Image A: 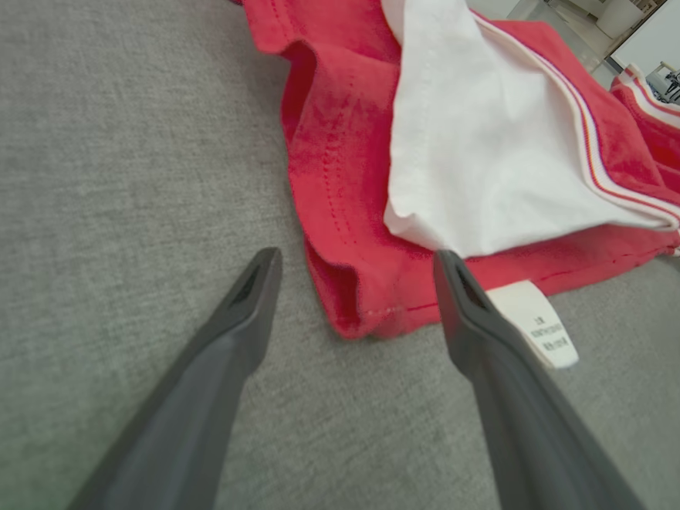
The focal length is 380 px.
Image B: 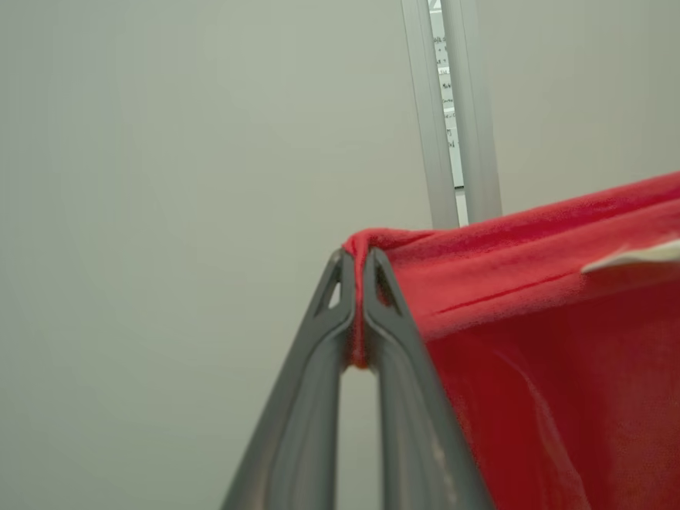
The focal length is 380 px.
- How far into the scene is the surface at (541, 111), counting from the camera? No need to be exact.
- Looks like 41 cm.
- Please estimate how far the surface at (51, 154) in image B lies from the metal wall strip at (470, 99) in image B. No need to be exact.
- Around 48 cm, point to point.
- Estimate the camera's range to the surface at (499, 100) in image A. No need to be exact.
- Somewhere near 13 cm.
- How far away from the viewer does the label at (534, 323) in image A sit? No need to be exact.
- Around 12 cm.
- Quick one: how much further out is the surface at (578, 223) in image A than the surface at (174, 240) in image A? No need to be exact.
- It's 4 cm deeper.
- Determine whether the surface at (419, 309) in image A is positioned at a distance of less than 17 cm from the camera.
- Yes.
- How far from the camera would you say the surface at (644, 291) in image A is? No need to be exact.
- The camera is 23 cm from the surface at (644, 291) in image A.
